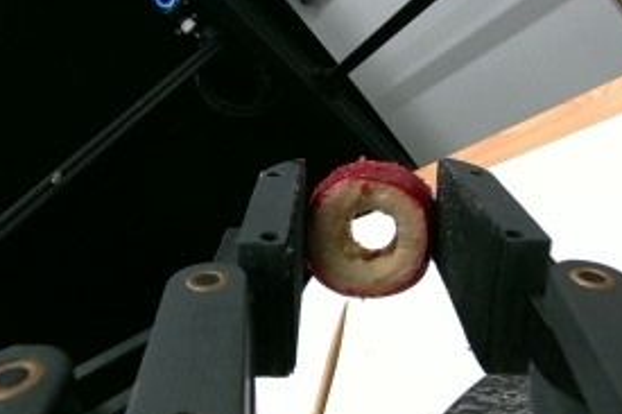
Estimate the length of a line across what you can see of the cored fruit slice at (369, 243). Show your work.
Actual size ≈ 3.0 cm
Endpoints: (366, 296), (374, 160)
Size in the image = √((374 - 366)² + (296 - 160)²) = 136 px
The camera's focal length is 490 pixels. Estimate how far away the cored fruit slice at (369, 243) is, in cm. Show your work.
Depth = focal length × actual size / size in the image = 490 × 3.0 / 136 = 10.8 cm
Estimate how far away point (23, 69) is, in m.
1.210
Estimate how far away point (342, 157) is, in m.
1.672
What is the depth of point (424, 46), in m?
1.655
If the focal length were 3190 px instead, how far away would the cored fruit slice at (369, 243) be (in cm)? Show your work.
Depth = focal length × actual size / size in the image = 3190 × 3.0 / 136 = 70.4 cm
